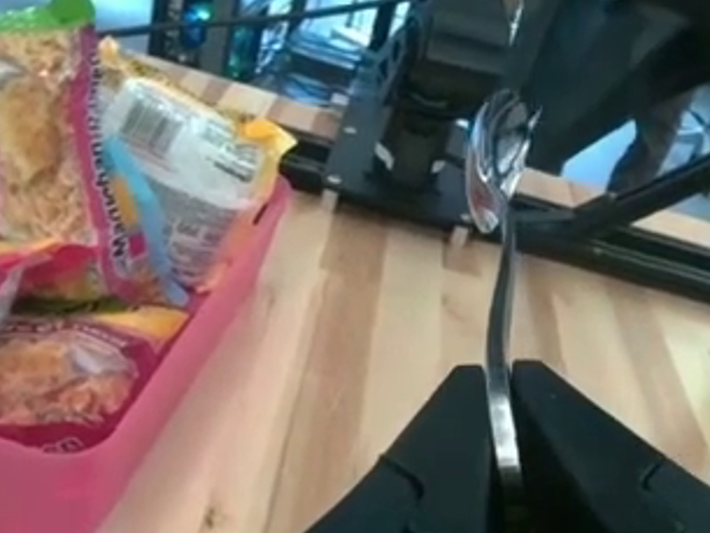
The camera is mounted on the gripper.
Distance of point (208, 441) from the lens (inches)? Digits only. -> 14.6
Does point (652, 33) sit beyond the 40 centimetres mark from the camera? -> No
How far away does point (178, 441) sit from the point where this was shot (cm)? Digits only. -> 36.7
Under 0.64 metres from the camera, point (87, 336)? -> Yes
